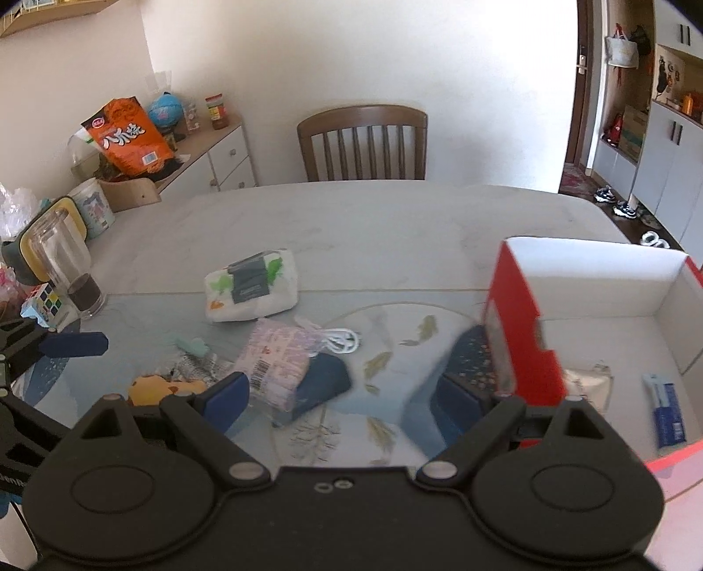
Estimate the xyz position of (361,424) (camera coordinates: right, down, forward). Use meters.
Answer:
(0.015, 0.106, 0.268)

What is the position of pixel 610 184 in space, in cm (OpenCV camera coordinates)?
(221.1, -96.6, 191.9)

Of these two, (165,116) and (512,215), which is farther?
(165,116)

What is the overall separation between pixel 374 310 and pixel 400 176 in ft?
3.036

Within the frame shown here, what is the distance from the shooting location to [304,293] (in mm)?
391

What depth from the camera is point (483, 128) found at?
100.1 cm

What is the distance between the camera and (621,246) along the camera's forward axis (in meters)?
0.240

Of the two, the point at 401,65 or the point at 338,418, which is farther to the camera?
the point at 401,65

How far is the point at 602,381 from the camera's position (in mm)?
206

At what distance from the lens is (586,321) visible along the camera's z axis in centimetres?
30.7

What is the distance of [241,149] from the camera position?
1091 millimetres

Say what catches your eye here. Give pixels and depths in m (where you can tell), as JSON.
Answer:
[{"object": "red box", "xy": [522, 325], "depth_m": 0.221}, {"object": "white tissue pack", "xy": [250, 289], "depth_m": 0.361}, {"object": "side cabinet", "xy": [208, 157], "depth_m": 0.872}, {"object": "crumpled wrapper", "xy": [589, 382], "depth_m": 0.211}, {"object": "white cable", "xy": [343, 340]}, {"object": "dark blue pouch", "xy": [325, 382], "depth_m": 0.302}]

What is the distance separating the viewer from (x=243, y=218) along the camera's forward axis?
54.1 cm

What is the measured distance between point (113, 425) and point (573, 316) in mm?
405

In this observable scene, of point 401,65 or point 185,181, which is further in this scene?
point 401,65

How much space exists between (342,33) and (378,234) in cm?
87.1

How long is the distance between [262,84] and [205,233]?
2.626 ft

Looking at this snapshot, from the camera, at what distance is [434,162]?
113.1 cm
